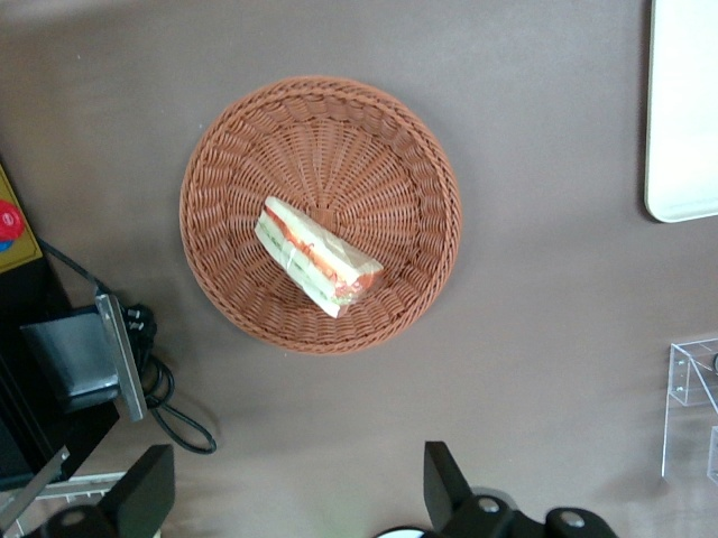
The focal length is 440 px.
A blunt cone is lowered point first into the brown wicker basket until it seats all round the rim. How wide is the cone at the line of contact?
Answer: approximately 11 in
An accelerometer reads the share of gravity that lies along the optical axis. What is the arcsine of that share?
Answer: approximately 73°
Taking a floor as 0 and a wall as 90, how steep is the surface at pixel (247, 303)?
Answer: approximately 58°
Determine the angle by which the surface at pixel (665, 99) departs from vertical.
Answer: approximately 90°
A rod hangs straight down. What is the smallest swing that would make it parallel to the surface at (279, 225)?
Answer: approximately 45°
